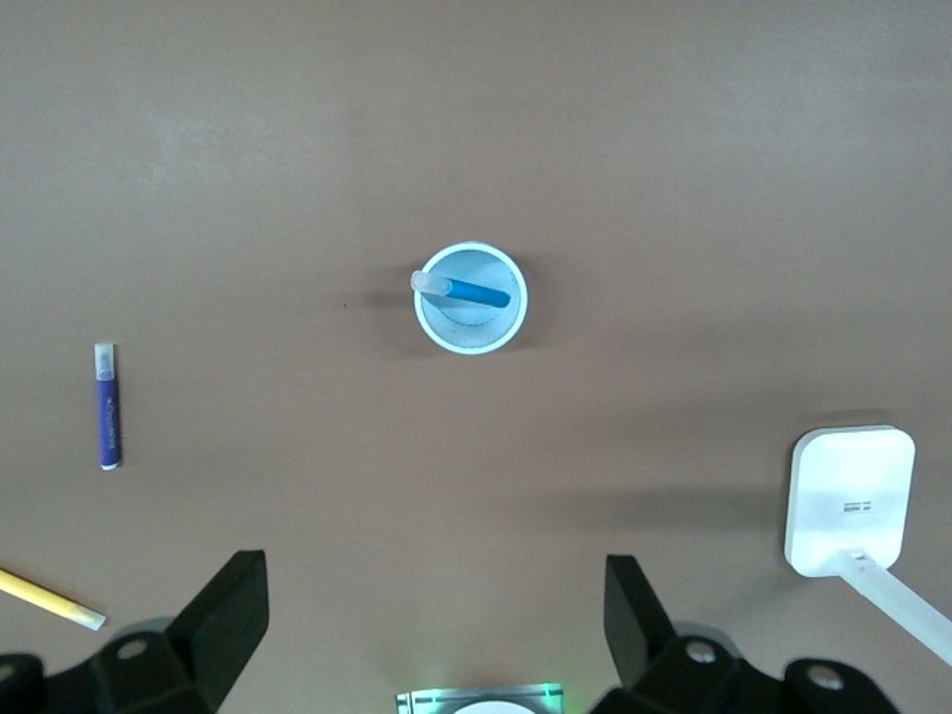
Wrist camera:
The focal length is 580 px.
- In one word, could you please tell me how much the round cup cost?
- Unknown
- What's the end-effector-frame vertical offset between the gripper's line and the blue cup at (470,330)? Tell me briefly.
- 4.2cm up relative to the gripper axis.
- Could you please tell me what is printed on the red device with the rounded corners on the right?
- The device is white, not red.
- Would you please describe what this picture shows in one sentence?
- A robot gripper's two black fingers are seen over a plain brownish-grey surface with a pale cup holding a blue marker, a dark blue marker to the left, a yellow pen-like object at the lower left, a white device with rounded corners on the right, and a partly visible object with greenish light at the bottom.
